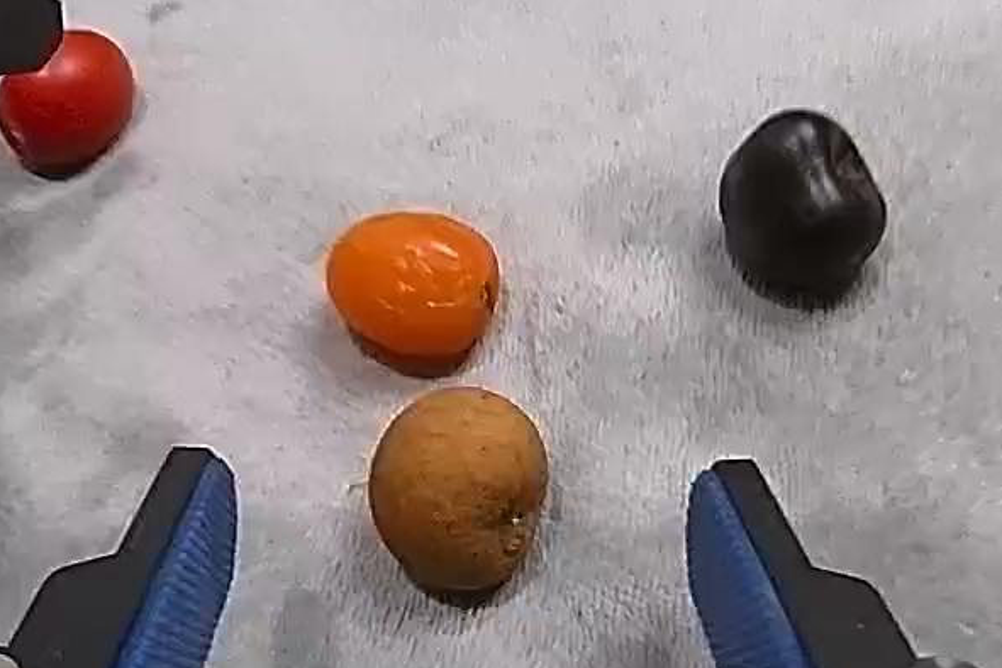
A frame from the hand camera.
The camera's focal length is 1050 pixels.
Claim one: the dark round fruit at column 797, row 194 sits left of the tiny orange fruit at column 411, row 285. Claim two: the dark round fruit at column 797, row 194 sits right of the tiny orange fruit at column 411, row 285. Which claim is false, the first claim or the second claim?
Answer:
The first claim.
In this frame rotated by 180 degrees, is the dark round fruit at column 797, row 194 to the right or left of the tiny orange fruit at column 411, row 285?
Answer:
Left.
Suppose the gripper picks items starting from the bottom of the frame and working up. Which of the tiny orange fruit at column 411, row 285 or the brown rough-skinned fruit at column 458, row 477 does it pick first?
Answer:
The brown rough-skinned fruit.
If the robot must leave behind whichever item appears nearer the top of the photo, which of the tiny orange fruit at column 411, row 285 or the brown rough-skinned fruit at column 458, row 477 does it take?
Answer:
The brown rough-skinned fruit.
